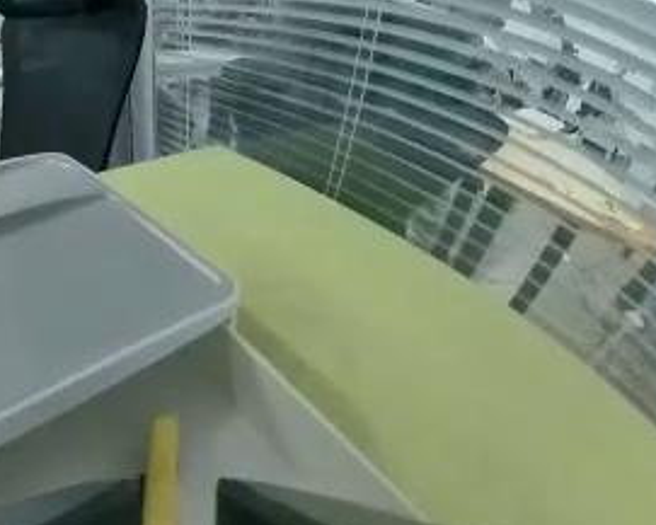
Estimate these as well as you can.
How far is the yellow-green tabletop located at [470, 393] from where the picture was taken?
0.274 metres
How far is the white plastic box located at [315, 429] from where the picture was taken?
0.147 metres
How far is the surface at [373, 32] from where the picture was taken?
0.410 metres
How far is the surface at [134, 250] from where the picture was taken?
0.173 metres
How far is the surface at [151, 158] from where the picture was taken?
0.758 metres
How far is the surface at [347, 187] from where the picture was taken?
0.500 metres
